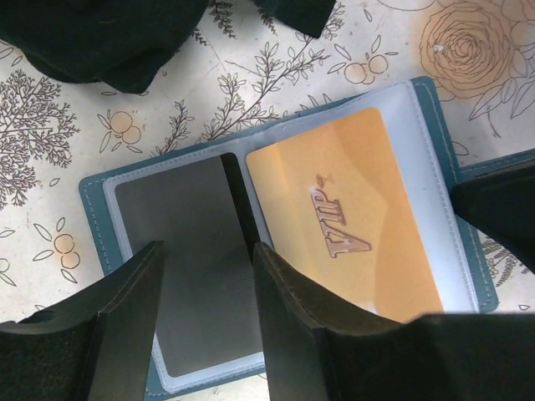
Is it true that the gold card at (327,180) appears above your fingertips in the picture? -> Yes.
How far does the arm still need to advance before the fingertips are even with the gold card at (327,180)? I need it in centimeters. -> 1.4 centimeters along the approach axis.
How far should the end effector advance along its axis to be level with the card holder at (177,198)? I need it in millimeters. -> 19 millimeters.
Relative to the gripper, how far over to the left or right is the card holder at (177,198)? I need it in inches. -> Looks like 0.5 inches to the left.
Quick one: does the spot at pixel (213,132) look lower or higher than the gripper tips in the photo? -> The spot at pixel (213,132) is higher in the photo.
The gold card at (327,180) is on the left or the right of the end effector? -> Right, as far as I can tell.
